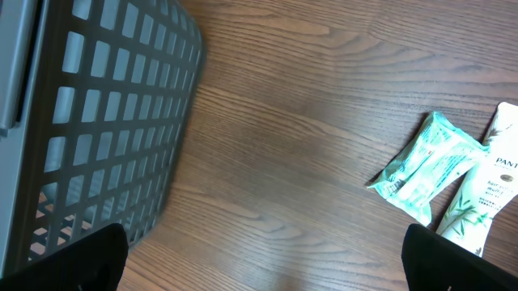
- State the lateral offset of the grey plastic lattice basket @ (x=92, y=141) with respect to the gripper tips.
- 14 cm to the left
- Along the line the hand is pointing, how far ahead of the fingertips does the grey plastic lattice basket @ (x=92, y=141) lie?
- roughly 12 cm
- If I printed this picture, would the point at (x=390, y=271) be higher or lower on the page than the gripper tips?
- lower
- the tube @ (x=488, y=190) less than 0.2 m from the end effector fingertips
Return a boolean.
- false
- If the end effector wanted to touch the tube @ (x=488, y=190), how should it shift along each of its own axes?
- 26 cm to the right / 10 cm down / 17 cm forward
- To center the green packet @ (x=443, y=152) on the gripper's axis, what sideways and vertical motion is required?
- 21 cm to the right / 7 cm down
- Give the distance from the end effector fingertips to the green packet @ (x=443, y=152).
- roughly 30 cm
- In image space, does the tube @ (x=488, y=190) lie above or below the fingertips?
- above
